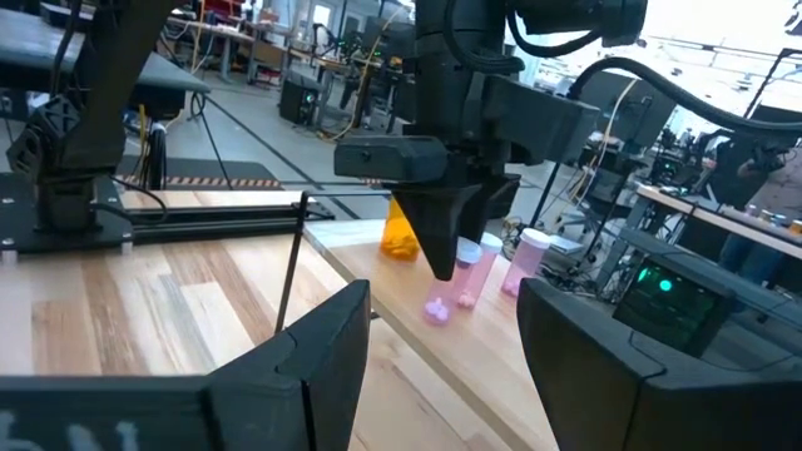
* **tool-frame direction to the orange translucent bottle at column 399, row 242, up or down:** down
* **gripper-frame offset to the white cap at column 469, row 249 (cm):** right by 3.3, then down by 6.0, then forward by 16.8
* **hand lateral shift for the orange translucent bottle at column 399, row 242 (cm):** left by 1.9
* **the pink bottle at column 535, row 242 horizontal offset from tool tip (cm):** right by 10.2
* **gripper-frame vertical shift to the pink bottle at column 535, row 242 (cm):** down by 8.2
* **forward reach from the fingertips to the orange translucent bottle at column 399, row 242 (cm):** 25.5
